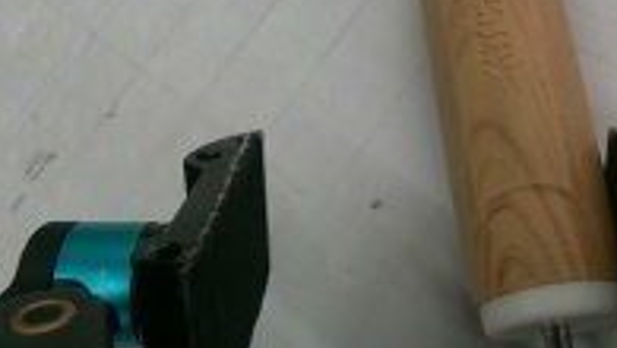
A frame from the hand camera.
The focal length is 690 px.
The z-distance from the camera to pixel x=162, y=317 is 67 mm.
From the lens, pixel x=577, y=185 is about 87 mm away.
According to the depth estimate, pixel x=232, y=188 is 84 mm from the camera.
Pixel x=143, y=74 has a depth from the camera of 157 mm.
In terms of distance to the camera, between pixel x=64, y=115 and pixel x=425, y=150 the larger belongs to pixel x=64, y=115.
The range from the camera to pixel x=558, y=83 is 104 mm.
